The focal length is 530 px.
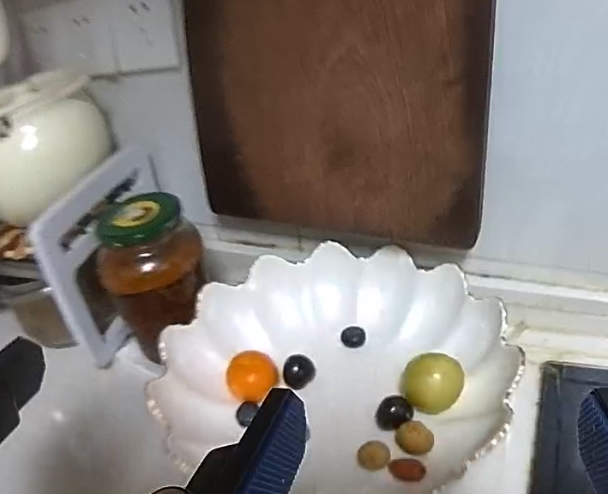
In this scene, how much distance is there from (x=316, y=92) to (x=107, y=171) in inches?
8.76

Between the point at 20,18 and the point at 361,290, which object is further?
the point at 20,18

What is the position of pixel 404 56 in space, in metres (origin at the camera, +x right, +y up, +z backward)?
(0.069, 0.141, -0.368)

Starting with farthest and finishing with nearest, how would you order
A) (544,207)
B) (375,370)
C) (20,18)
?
1. (20,18)
2. (375,370)
3. (544,207)

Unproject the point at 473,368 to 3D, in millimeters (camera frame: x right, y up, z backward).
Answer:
(134, -98, -402)

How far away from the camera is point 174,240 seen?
1.480ft

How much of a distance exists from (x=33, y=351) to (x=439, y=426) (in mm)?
314

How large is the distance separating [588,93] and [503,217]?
134mm

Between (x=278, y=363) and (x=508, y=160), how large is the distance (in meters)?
0.265

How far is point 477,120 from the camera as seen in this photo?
14.44 inches

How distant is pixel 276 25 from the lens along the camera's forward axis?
0.399m

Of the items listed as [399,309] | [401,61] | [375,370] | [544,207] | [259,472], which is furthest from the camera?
[399,309]

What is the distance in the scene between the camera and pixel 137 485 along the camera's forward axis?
38.5cm

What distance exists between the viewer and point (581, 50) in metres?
0.332

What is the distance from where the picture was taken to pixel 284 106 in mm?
435

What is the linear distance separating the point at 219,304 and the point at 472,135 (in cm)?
25.9

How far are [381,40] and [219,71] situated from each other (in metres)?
0.151

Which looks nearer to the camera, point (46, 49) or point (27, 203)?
point (27, 203)

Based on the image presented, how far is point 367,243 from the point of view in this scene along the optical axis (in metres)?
0.507

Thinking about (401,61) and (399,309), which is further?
(399,309)

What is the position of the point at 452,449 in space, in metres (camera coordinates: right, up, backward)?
(0.101, -0.146, -0.349)

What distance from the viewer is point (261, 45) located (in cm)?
41.5

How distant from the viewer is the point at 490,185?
0.425 metres
